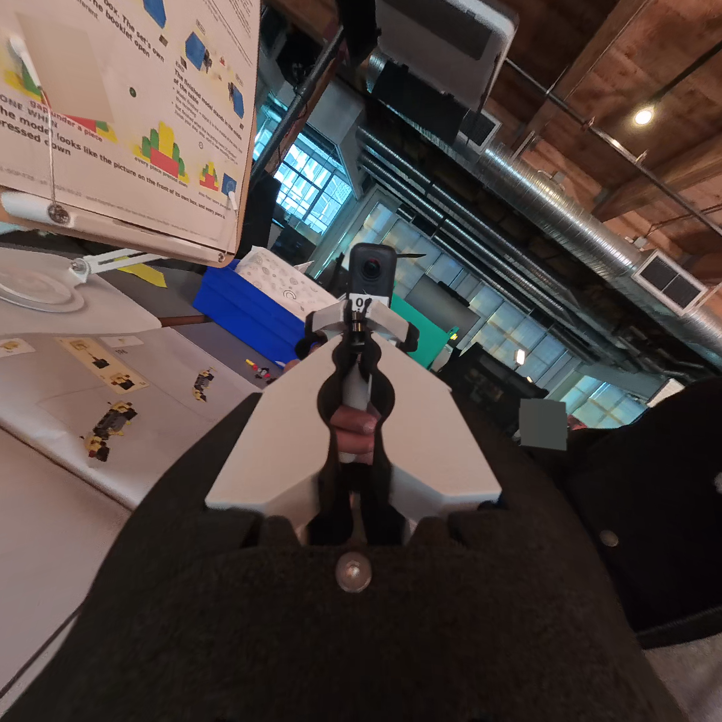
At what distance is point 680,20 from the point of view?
1981 millimetres

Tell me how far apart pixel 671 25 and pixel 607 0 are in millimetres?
456

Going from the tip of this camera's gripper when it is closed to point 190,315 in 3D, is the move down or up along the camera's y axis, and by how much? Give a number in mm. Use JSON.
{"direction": "up", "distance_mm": 64}

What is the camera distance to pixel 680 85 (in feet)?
7.52

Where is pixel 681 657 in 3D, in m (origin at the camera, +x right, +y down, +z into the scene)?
(0.279, 0.257, 0.263)

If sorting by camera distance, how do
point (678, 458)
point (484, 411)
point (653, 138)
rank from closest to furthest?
point (678, 458) < point (484, 411) < point (653, 138)

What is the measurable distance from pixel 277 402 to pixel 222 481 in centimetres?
2.7

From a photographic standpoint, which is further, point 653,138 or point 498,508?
point 653,138

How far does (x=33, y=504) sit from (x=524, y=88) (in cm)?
450.7

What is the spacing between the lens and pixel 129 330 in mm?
373

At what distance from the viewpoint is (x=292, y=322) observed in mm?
538

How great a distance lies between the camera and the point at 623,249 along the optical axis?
321.3 cm

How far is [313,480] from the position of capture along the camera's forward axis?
68mm

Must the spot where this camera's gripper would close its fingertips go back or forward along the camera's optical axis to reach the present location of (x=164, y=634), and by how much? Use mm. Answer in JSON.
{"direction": "back", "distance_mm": 110}

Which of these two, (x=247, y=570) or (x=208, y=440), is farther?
(x=208, y=440)

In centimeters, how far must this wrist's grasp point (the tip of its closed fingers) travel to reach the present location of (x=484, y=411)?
134.7

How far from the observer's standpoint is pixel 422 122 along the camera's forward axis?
71.7 cm

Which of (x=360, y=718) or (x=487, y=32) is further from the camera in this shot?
(x=487, y=32)

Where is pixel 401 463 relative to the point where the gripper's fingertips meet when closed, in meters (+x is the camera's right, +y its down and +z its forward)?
(0.010, 0.039, -0.081)

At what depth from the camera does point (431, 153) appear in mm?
4883

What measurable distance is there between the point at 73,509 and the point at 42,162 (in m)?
0.23

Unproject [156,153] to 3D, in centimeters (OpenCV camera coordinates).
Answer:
(-19.2, -19.5, 28.4)

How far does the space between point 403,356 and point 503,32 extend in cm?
68.1

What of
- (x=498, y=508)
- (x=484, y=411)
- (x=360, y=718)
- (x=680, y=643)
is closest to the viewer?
(x=360, y=718)

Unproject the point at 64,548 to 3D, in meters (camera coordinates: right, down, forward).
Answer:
(-0.160, 0.101, 0.164)

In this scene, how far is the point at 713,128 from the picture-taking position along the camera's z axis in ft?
7.83

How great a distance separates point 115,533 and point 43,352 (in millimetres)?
165
